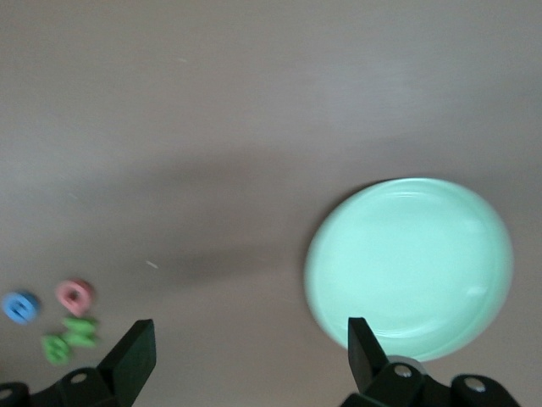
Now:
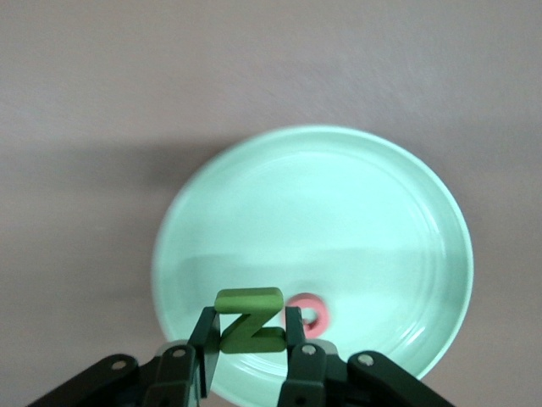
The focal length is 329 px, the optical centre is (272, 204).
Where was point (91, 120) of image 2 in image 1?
[259, 195]
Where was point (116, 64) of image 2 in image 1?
[273, 160]
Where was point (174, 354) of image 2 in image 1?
on the gripper
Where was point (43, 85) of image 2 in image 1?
[229, 179]
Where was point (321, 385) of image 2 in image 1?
on the gripper
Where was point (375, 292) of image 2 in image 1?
[448, 272]
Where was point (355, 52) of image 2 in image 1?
[415, 130]
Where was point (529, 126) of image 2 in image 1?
[529, 154]
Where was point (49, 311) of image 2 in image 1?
[239, 318]
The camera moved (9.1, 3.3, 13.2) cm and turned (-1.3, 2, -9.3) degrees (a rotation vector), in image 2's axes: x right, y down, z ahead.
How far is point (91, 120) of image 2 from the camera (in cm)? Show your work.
Match in image 1: (259, 195)
Lens distortion: small
With the camera's turn undone = (259, 195) rotated by (1.3, -2, 9.3) degrees = (250, 185)
Parallax in x = 250 - 91 = 159 px
Pixels from centre = 250 - 272 = -22 px
Depth = (focal length * move right - pixels from centre * move ahead) / parallax = (329 * 9.1 - (-22) * 13.2) / 159 = (2993.9 - (-290.4)) / 159 = 3284.3 / 159 = 20.7 cm
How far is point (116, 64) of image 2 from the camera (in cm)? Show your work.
Match in image 1: (273, 160)
Lens distortion: small
With the camera's turn undone = (273, 160) rotated by (1.3, -2, 9.3) degrees = (269, 152)
Parallax in x = 269 - 116 = 153 px
Pixels from centre = 269 - 272 = -3 px
Depth = (focal length * move right - pixels from centre * move ahead) / parallax = (329 * 9.1 - (-3) * 13.2) / 153 = (2993.9 - (-39.6)) / 153 = 3033.5 / 153 = 19.8 cm
